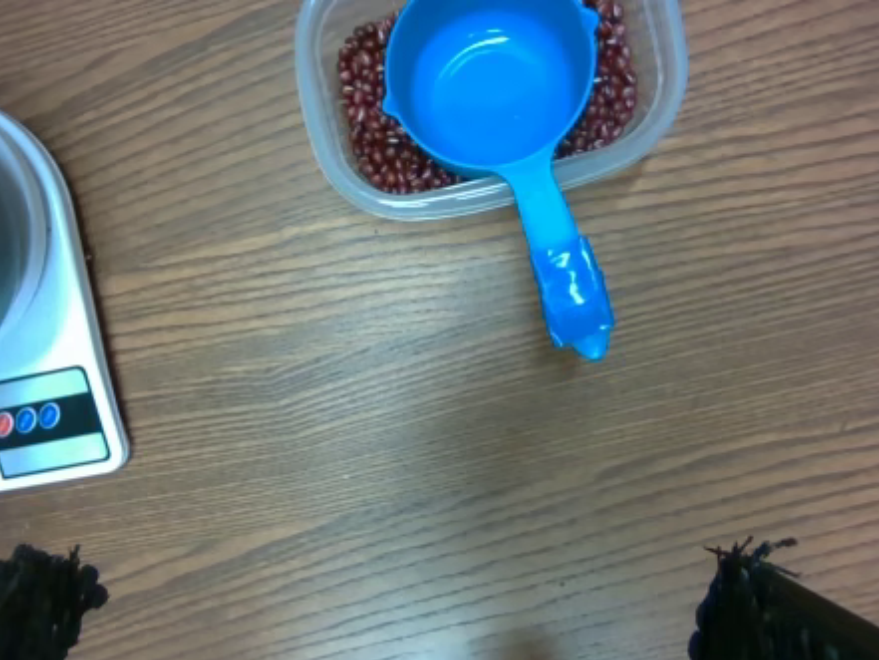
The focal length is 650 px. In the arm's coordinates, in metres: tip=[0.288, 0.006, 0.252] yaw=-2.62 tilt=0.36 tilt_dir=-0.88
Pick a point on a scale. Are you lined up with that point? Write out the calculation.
Scale: pixel (14, 427)
Going straight down, the gripper lands at: (431, 387)
Error right in the picture ≈ -0.232 m
Error up in the picture ≈ -0.024 m
Picture right, in the arm's axes = (cos(yaw), sin(yaw)) = (cos(-2.62), sin(-2.62)) = (-0.867, -0.498)
Picture up, in the arm's axes = (-sin(yaw), cos(yaw)) = (0.498, -0.867)
Move = error right · picture right + error up · picture up = -0.232 · (-0.867, -0.498) + (-0.024) · (0.498, -0.867) = (0.189, 0.136) m
New position = tip + move = (0.288, 0.006) + (0.189, 0.136) = (0.477, 0.142) m
Distance to move = √(0.189² + 0.136²) = 0.233 m
Lined up (within 0.02 m)? 0.233 ≥ 0.02, so no
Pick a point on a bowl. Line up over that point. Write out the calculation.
Bowl: pixel (656, 80)
Going straight down, the gripper lands at: (431, 387)
Error right in the picture ≈ 0.094 m
Error up in the picture ≈ 0.138 m
Picture right, in the arm's axes = (cos(yaw), sin(yaw)) = (cos(-2.62), sin(-2.62)) = (-0.867, -0.498)
Picture up, in the arm's axes = (-sin(yaw), cos(yaw)) = (0.498, -0.867)
Move = error right · picture right + error up · picture up = 0.094 · (-0.867, -0.498) + 0.138 · (0.498, -0.867) = (-0.013, -0.166) m
New position = tip + move = (0.288, 0.006) + (-0.013, -0.166) = (0.275, -0.160) m
Distance to move = √((-0.013)² + (-0.166)²) = 0.167 m
Already lined up (within 0.02 m)? 0.167 ≥ 0.02, so no
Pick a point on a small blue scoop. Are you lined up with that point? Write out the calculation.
Small blue scoop: pixel (489, 58)
Going straight down, the gripper lands at: (431, 387)
Error right in the picture ≈ 0.027 m
Error up in the picture ≈ 0.162 m
Picture right, in the arm's axes = (cos(yaw), sin(yaw)) = (cos(-2.62), sin(-2.62)) = (-0.867, -0.498)
Picture up, in the arm's axes = (-sin(yaw), cos(yaw)) = (0.498, -0.867)
Move = error right · picture right + error up · picture up = 0.027 · (-0.867, -0.498) + 0.162 · (0.498, -0.867) = (0.057, -0.154) m
New position = tip + move = (0.288, 0.006) + (0.057, -0.154) = (0.345, -0.148) m
Distance to move = √(0.057² + (-0.154)²) = 0.164 m
Lined up (within 0.02 m)? 0.164 ≥ 0.02, so no
